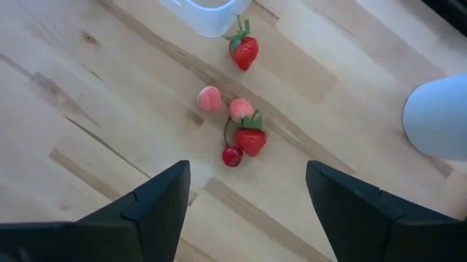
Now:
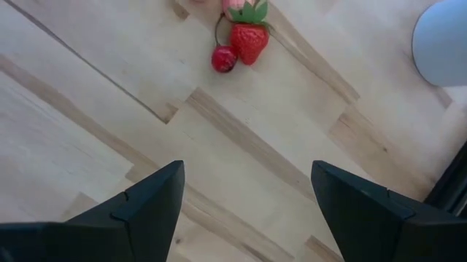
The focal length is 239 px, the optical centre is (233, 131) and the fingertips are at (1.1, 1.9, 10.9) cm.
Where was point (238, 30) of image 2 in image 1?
[241, 136]
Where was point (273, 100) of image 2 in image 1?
[276, 181]
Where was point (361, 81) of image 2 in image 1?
[355, 158]
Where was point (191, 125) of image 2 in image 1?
[209, 207]
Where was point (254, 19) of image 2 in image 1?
[253, 126]
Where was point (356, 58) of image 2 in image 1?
[348, 139]
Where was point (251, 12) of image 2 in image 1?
[250, 122]
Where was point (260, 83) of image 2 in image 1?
[264, 169]
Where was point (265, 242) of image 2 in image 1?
out of view
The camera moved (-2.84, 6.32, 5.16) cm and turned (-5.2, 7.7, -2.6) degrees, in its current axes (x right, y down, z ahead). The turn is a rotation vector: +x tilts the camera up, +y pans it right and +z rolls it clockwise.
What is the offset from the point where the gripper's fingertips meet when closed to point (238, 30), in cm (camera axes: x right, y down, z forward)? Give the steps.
Same point in image 1: (241, 136)
Lens distortion: small
Without the rotation = (241, 136) rotated by (5.2, -7.7, 2.6) degrees = (209, 114)
Shift in y = 114 − 30 = 84 px
Pixels from centre = 114 − 131 = -17 px
Depth = (focal length × move down − pixels from centre × move ahead) / shift = (239 × 6.32 − (-17) × 5.16) / 84 = (1510.48 − (-87.72)) / 84 = 1598.2 / 84 = 19.0 cm
Right of the camera = (x − centre x) × depth / focal length = (238 − 233) × 19.0 / 239 = 0.4 cm
Down from the camera = (y − centre y) × depth / focal length = (30 − 131) × 19.0 / 239 = -8.0 cm
From the fingertips = (right, down, depth) − fingertips = (0.4, -8.0, 19.0) − (1.1, 1.9, 10.9) = (-0.7, -9.9, 8.1) cm
Would the fingertips close on that exact spot? no
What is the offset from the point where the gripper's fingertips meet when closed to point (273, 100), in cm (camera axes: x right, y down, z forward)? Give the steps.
Same point in image 1: (276, 181)
Lens distortion: small
Without the rotation = (276, 181) rotated by (5.2, -7.7, 2.6) degrees = (241, 159)
Shift in y = 159 − 100 = 59 px
Pixels from centre = 159 − 131 = 28 px
Depth = (focal length × move down − pixels from centre × move ahead) / shift = (239 × 6.32 − 28 × 5.16) / 59 = (1510.48 − 144.48) / 59 = 1366 / 59 = 23.2 cm
Right of the camera = (x − centre x) × depth / focal length = (273 − 233) × 23.2 / 239 = 3.9 cm
Down from the camera = (y − centre y) × depth / focal length = (100 − 131) × 23.2 / 239 = -3.0 cm
From the fingertips = (right, down, depth) − fingertips = (3.9, -3.0, 23.2) − (1.1, 1.9, 10.9) = (2.8, -4.9, 12.3) cm
Would the fingertips close on that exact spot? no
